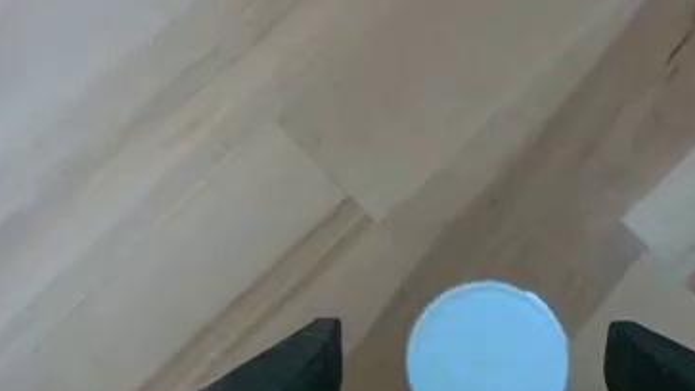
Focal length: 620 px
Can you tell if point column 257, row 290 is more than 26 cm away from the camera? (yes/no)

no

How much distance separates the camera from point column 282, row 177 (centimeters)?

Around 17.2 cm.

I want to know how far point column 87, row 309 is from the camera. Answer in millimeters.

Depth: 171 mm.

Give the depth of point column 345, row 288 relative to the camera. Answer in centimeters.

It's about 16.1 cm away.

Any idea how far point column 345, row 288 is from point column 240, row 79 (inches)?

Close to 2.6 in.

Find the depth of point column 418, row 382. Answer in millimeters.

Maybe 95 mm.

